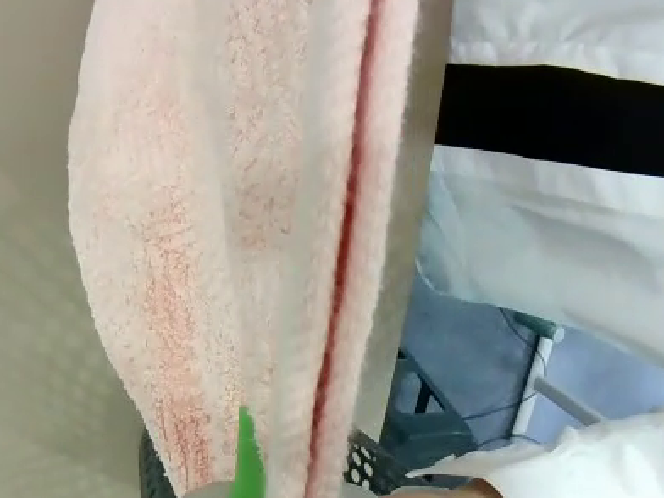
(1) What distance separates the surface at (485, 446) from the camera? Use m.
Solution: Somewhere near 2.080 metres.
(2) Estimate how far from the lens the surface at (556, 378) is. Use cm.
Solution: It's roughly 210.9 centimetres from the lens.
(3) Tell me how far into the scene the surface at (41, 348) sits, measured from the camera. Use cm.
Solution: 50.7 centimetres.
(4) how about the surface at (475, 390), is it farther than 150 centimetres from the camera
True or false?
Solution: True.
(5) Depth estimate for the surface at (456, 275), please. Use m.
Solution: The surface at (456, 275) sits about 0.644 metres away.
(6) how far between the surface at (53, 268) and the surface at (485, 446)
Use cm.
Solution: My estimate is 190.4 centimetres.
